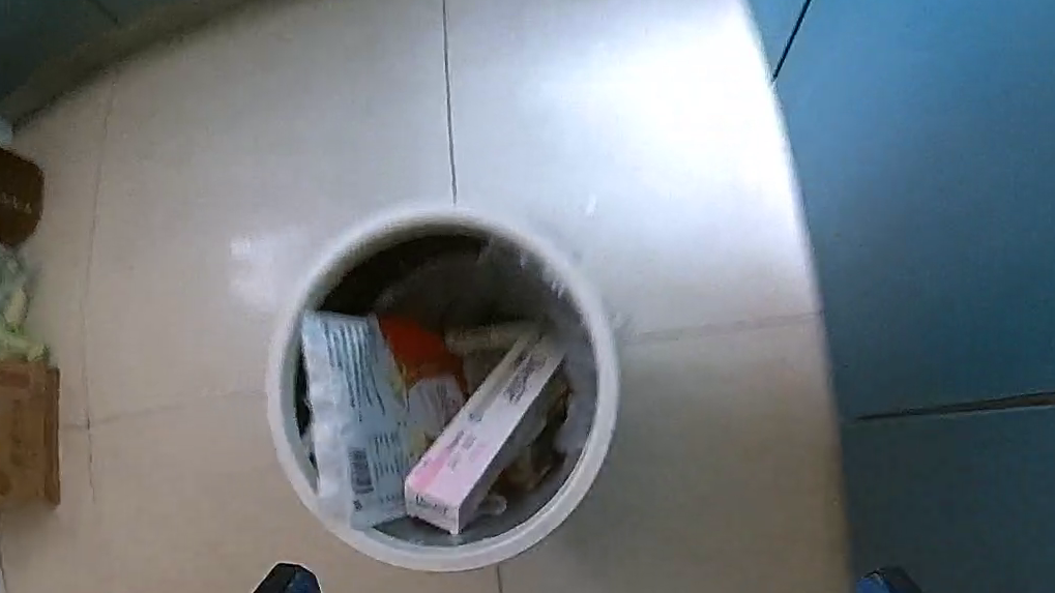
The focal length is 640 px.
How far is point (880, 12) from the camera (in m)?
0.32
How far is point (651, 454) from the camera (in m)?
0.64
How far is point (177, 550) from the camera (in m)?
0.66
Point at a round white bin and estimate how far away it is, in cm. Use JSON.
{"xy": [398, 242], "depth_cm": 41.4}
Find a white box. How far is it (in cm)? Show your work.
Location: (490, 428)
Edge pixels: (461, 410), (516, 452)
Span in the image = sqrt((516 - 461)^2 + (452 - 410)^2) = 69 px
Physical span ≈ 5.4 cm
Depth = focal length * physical span / span in the image = 640 * 5.4 / 69 = 50.1 cm
